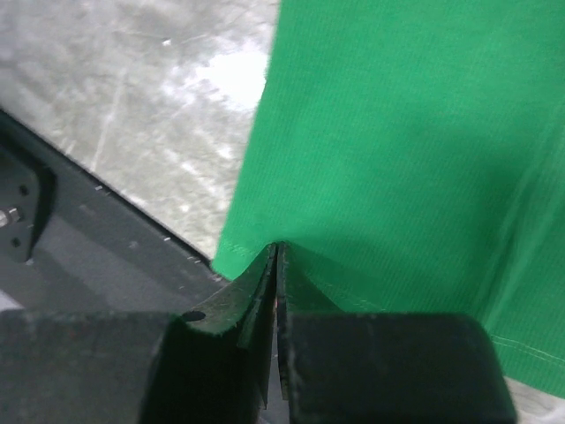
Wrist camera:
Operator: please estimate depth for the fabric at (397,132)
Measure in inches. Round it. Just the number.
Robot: 5
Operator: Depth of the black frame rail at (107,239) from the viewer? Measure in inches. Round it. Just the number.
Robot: 8
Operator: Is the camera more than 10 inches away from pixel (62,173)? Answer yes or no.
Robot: No
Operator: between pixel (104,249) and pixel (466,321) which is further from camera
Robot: pixel (104,249)
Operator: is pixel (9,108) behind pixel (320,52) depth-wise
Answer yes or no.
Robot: Yes
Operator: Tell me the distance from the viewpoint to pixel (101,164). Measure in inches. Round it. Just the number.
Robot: 7
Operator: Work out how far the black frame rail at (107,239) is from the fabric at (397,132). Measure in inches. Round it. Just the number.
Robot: 6
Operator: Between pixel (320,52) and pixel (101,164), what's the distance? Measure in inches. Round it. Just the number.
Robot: 5
